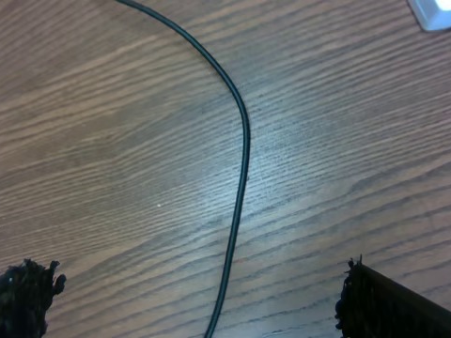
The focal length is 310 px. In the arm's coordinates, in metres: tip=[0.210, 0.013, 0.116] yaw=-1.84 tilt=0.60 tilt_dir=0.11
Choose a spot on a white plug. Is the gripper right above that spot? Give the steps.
White plug: at (441, 14)
Going straight down, the gripper lands at: (242, 237)
Gap right in the picture: about 0.124 m
Gap up in the picture: about 0.141 m
Picture right, in the arm's axes = (cos(yaw), sin(yaw)) = (cos(-1.84), sin(-1.84)) = (-0.266, -0.964)
Picture up, in the arm's axes = (-sin(yaw), cos(yaw)) = (0.964, -0.266)
Move = gap right * picture right + gap up * picture up = 0.124 * (-0.266, -0.964) + 0.141 * (0.964, -0.266) = (0.103, -0.157) m
Target = tip + move = (0.210, 0.013) + (0.103, -0.157) = (0.313, -0.144) m
Length of the move = sqrt(0.103^2 + (-0.157)^2) = 0.188 m
Lined up (within 0.02 m)? 0.188 >= 0.02, so no
